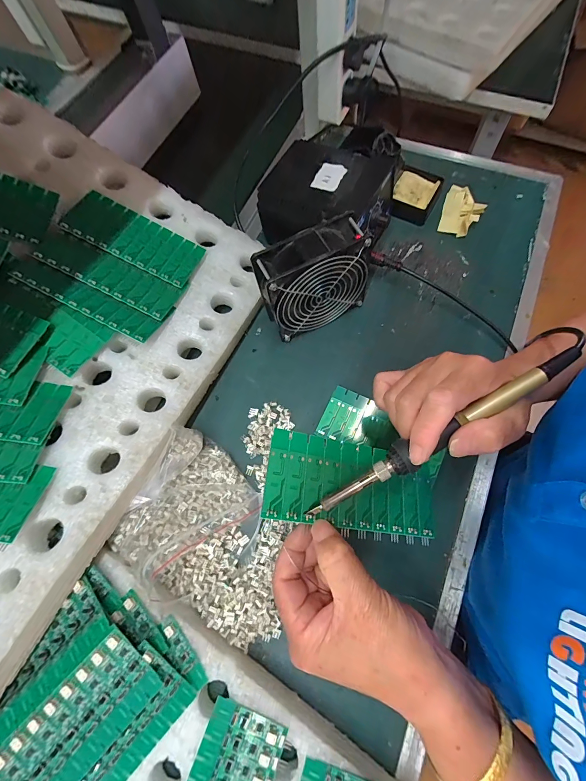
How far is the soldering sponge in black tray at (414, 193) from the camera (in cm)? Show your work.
Edges: (424, 171), (405, 221)
Real size ≈ 7.6 cm
Size in pixels = √((424 - 405)² + (221 - 171)²) = 53 px
Focal length ≈ 330 px
Distance = focal length × real size / size in pixels = 330 × 7.6 / 53 = 47.3 cm
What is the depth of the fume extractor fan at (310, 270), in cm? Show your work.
Edges: (258, 287), (370, 240)
Real size ≈ 13.9 cm
Size in pixels = √((370 - 258)² + (287 - 240)²) = 121 px
Distance = focal length × real size / size in pixels = 330 × 13.9 / 121 = 37.9 cm
